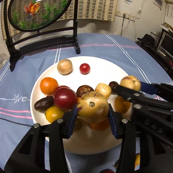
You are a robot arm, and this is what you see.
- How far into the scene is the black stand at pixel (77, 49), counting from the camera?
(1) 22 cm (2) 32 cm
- 2
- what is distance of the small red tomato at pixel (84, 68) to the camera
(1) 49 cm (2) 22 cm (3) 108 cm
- 2
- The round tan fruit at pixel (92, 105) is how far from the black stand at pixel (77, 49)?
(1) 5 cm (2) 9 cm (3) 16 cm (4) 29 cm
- 4
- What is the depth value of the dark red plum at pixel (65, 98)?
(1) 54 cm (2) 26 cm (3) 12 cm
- 3
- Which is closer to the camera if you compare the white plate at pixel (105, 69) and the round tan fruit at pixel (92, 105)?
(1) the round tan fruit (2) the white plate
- 1
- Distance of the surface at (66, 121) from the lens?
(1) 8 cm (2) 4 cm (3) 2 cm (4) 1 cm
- 1
